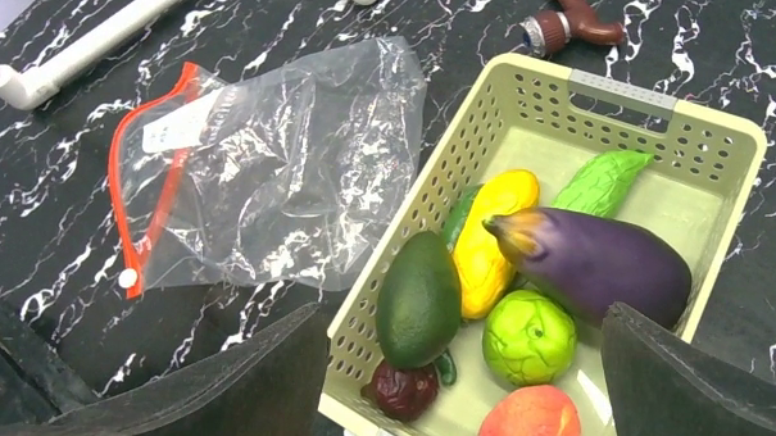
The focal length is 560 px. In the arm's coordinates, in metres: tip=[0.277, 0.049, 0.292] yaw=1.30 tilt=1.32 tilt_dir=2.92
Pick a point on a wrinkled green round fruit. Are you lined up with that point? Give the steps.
Wrinkled green round fruit: at (527, 326)
Where the gripper would land if lowered vertically: (530, 421)
Offset right in the picture ≈ 0.002 m
Offset up in the picture ≈ 0.060 m
Picture right, in the arm's axes = (cos(yaw), sin(yaw)) = (cos(1.30), sin(1.30)) = (0.267, 0.964)
Picture up, in the arm's axes = (-sin(yaw), cos(yaw)) = (-0.964, 0.267)
Move = offset right × picture right + offset up × picture up = 0.002 × (0.267, 0.964) + 0.060 × (-0.964, 0.267) = (-0.057, 0.018) m
New position = tip + move = (0.277, 0.049) + (-0.057, 0.018) = (0.220, 0.067) m
Length of the move = √((-0.057)² + 0.018²) = 0.060 m
Lined up (within 0.02 m)? 0.060 ≥ 0.02, so no
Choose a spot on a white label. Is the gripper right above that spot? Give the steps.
White label: at (172, 132)
Where the gripper would land if lowered vertically: (530, 421)
Offset right in the picture ≈ -0.276 m
Offset up in the picture ≈ 0.229 m
Picture right, in the arm's axes = (cos(yaw), sin(yaw)) = (cos(1.30), sin(1.30)) = (0.267, 0.964)
Picture up, in the arm's axes = (-sin(yaw), cos(yaw)) = (-0.964, 0.267)
Move = offset right × picture right + offset up × picture up = -0.276 × (0.267, 0.964) + 0.229 × (-0.964, 0.267) = (-0.294, -0.205) m
New position = tip + move = (0.277, 0.049) + (-0.294, -0.205) = (-0.017, -0.156) m
Length of the move = √((-0.294)² + (-0.205)²) = 0.358 m
Lined up (within 0.02 m)? 0.358 ≥ 0.02, so no
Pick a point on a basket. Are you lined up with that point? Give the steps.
Basket: at (520, 127)
Where the gripper would land if lowered vertically: (530, 421)
Offset right in the picture ≈ 0.001 m
Offset up in the picture ≈ 0.257 m
Picture right, in the arm's axes = (cos(yaw), sin(yaw)) = (cos(1.30), sin(1.30)) = (0.267, 0.964)
Picture up, in the arm's axes = (-sin(yaw), cos(yaw)) = (-0.964, 0.267)
Move = offset right × picture right + offset up × picture up = 0.001 × (0.267, 0.964) + 0.257 × (-0.964, 0.267) = (-0.247, 0.070) m
New position = tip + move = (0.277, 0.049) + (-0.247, 0.070) = (0.030, 0.119) m
Length of the move = √((-0.247)² + 0.070²) = 0.257 m
Lined up (within 0.02 m)? 0.257 ≥ 0.02, so no
